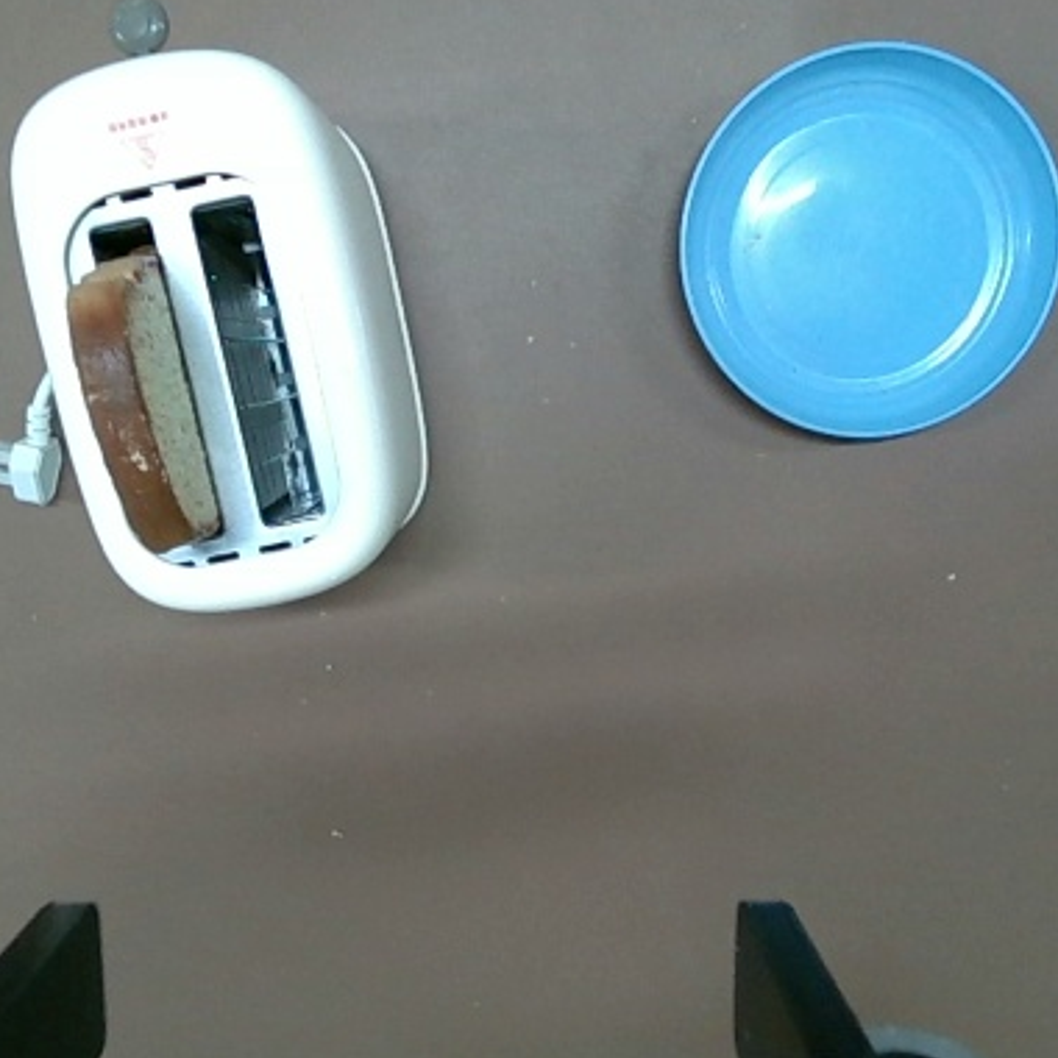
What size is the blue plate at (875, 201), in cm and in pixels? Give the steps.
Actual span ≈ 19.6 cm
Opposite edges: (733, 380), (1013, 100)
Span in pixels = sqrt((1013 - 733)^2 + (380 - 100)^2) = 396 px
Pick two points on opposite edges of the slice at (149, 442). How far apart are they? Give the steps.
Actual span ≈ 10.3 cm
Opposite edges: (106, 263), (175, 547)
Span in pixels = sqrt((175 - 106)^2 + (547 - 263)^2) = 292 px
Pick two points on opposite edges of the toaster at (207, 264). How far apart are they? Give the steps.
Actual span ≈ 21.8 cm
Opposite edges: (163, 54), (280, 601)
Span in pixels = sqrt((280 - 163)^2 + (601 - 54)^2) = 559 px
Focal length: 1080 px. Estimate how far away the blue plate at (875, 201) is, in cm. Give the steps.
Depth = focal length * actual span / span in pixels = 1080 * 19.6 / 396 = 53.5 cm
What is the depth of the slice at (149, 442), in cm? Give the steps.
Depth = focal length * actual span / span in pixels = 1080 * 10.3 / 292 = 38.1 cm
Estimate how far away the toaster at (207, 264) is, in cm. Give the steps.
Depth = focal length * actual span / span in pixels = 1080 * 21.8 / 559 = 42.1 cm
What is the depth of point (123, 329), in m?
0.36
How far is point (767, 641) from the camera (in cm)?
60.8
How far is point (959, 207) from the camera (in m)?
0.56
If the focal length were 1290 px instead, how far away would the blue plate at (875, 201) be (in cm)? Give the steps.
Depth = focal length * actual span / span in pixels = 1290 * 19.6 / 396 = 63.8 cm
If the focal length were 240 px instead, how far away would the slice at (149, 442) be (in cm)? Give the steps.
Depth = focal length * actual span / span in pixels = 240 * 10.3 / 292 = 8.5 cm
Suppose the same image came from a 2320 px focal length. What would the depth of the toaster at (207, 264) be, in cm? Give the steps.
Depth = focal length * actual span / span in pixels = 2320 * 21.8 / 559 = 90.5 cm
